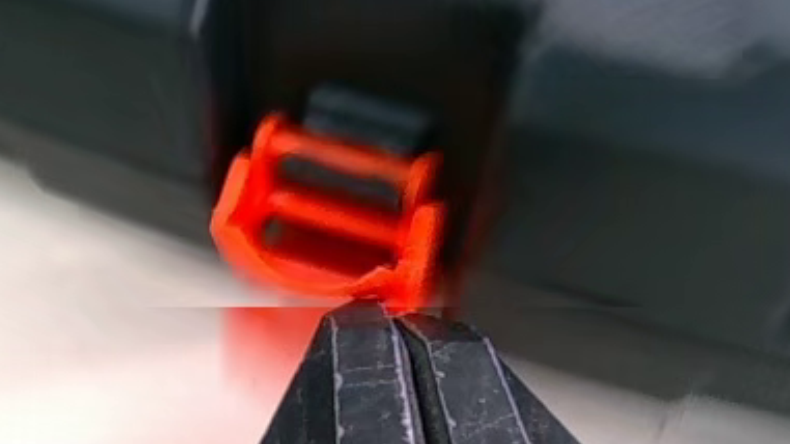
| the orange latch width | 3.0 cm |
